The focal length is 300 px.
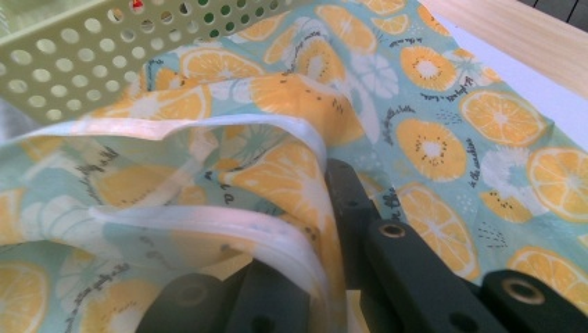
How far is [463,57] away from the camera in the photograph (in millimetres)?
223

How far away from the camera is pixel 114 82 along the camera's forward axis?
0.223 meters

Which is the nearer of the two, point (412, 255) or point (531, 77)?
point (412, 255)

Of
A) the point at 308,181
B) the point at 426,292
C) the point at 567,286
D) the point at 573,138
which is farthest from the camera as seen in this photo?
the point at 573,138

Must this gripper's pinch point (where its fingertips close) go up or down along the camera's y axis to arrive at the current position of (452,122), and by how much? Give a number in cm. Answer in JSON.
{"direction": "up", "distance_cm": 3.6}

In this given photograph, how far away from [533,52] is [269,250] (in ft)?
1.064

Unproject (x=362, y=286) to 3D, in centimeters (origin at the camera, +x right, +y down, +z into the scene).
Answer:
(1.7, 2.9, 7.3)

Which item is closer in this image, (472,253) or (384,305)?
(384,305)

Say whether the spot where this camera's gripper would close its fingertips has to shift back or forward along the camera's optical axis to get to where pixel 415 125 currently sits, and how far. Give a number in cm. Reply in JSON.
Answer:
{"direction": "forward", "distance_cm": 8.9}

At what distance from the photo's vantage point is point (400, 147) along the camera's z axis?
19.4cm

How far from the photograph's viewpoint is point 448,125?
201 mm

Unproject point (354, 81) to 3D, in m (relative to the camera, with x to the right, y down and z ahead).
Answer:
(0.044, -0.062, 0.219)

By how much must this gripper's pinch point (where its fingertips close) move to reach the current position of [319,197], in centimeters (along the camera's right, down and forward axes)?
(-0.2, 0.2, -3.0)

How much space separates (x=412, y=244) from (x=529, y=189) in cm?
16.1

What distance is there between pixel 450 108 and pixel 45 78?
0.269 metres

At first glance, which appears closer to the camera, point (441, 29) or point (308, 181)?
point (308, 181)

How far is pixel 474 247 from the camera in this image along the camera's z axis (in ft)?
0.528

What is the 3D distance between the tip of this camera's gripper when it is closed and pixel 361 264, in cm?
4.2

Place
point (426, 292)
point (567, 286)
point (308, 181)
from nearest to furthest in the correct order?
point (426, 292) < point (308, 181) < point (567, 286)

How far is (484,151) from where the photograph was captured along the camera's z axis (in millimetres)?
192

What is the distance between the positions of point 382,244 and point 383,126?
149 mm

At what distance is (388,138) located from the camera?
0.650 feet

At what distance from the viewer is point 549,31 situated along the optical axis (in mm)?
281

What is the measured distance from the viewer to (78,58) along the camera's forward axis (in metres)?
0.197

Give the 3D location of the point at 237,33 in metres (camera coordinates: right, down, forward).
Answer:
(-0.047, -0.110, 0.252)

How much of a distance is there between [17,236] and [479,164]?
0.231 m

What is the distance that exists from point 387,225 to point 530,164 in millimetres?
168
